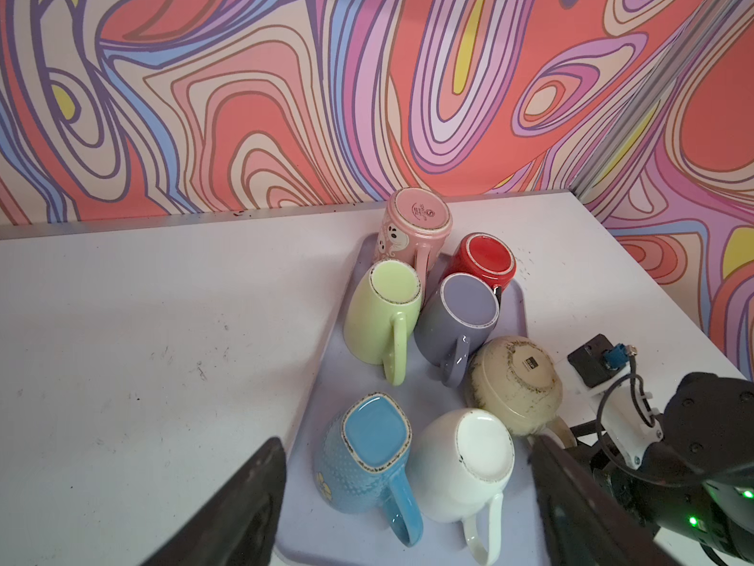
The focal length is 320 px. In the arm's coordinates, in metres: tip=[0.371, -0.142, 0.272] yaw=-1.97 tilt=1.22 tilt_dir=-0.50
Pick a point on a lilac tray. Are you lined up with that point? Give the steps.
Lilac tray: at (324, 537)
Where the gripper would land if lowered vertically: (325, 546)
Error right in the picture ≈ -0.003 m
Error up in the picture ≈ 0.006 m
Picture right, in the arm's axes = (cos(yaw), sin(yaw)) = (cos(-1.97), sin(-1.97)) = (-0.389, -0.921)
Picture up, in the arm's axes = (-sin(yaw), cos(yaw)) = (0.921, -0.389)
Move = error right · picture right + error up · picture up = -0.003 · (-0.389, -0.921) + 0.006 · (0.921, -0.389) = (0.007, 0.000) m
Goal = tip + move = (0.371, -0.142) + (0.007, 0.000) = (0.378, -0.142) m
Length of the move = √(0.007² + 0.000²) = 0.007 m
Lined up (within 0.02 m)? 0.007 < 0.02, so yes
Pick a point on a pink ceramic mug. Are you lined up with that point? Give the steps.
Pink ceramic mug: at (416, 226)
Where the gripper would land if lowered vertically: (325, 546)
Error right in the picture ≈ 0.050 m
Error up in the picture ≈ 0.267 m
Picture right, in the arm's axes = (cos(yaw), sin(yaw)) = (cos(-1.97), sin(-1.97)) = (-0.389, -0.921)
Picture up, in the arm's axes = (-sin(yaw), cos(yaw)) = (0.921, -0.389)
Move = error right · picture right + error up · picture up = 0.050 · (-0.389, -0.921) + 0.267 · (0.921, -0.389) = (0.226, -0.150) m
Goal = tip + move = (0.371, -0.142) + (0.226, -0.150) = (0.597, -0.292) m
Length of the move = √(0.226² + (-0.150)²) = 0.271 m
Lined up (within 0.02 m)? 0.271 ≥ 0.02, so no
